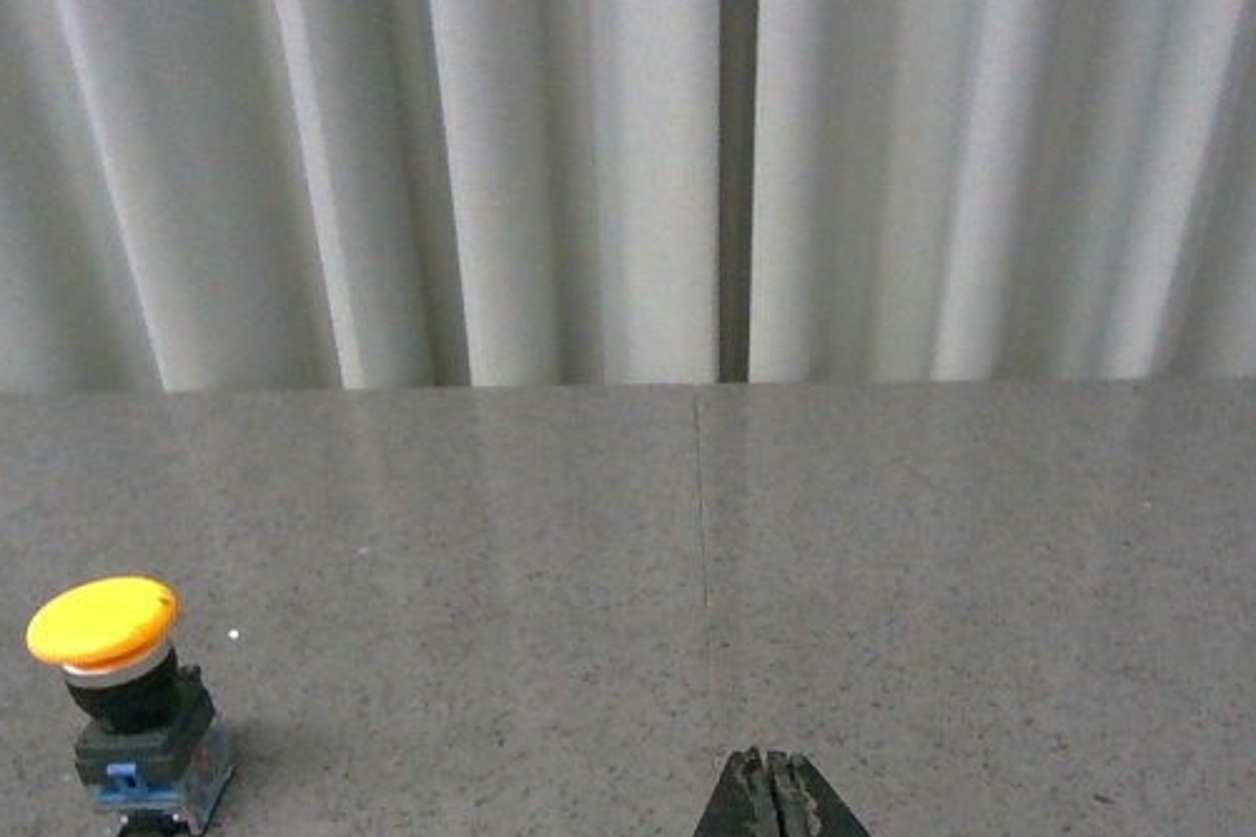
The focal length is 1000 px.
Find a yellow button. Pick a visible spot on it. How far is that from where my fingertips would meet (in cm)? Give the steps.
Where the fingertips would meet: pixel (728, 782), depth ~ 10.0 cm
Yellow button: pixel (101, 622), depth ~ 27.5 cm
Forward = object depth - fingertip depth = 27.5 - 10.0 = 17.5 cm
Right of the fingertips ~ -16.0 cm
Down from the fingertips ~ -0.5 cm
Straight-line distance = sqrt(forward**2 + right**2 + down**2) = sqrt(17.5**2 + (-16.0)**2 + (-0.5)**2) = 23.7 cm
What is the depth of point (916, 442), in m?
0.55
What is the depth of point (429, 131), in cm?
58.1
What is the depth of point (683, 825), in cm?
31.0
